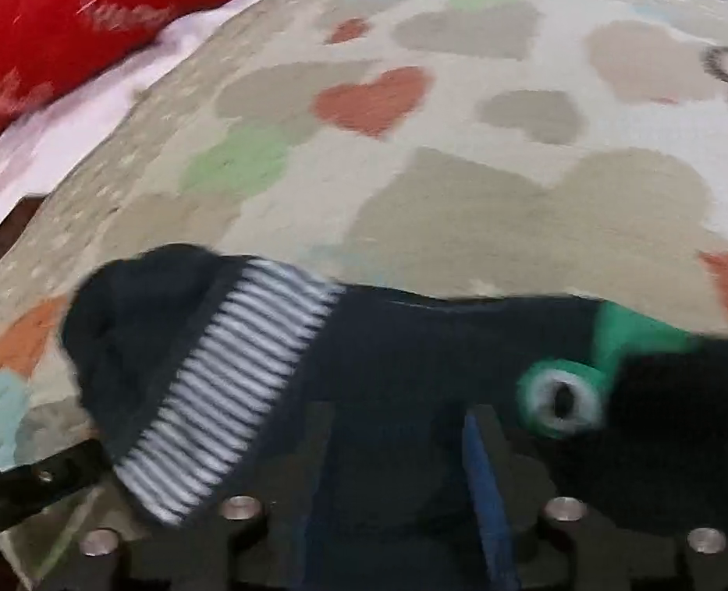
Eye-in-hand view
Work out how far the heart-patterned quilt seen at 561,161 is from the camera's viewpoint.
0.251 m
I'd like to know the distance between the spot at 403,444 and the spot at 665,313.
0.130 m
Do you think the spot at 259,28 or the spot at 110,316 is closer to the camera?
the spot at 110,316
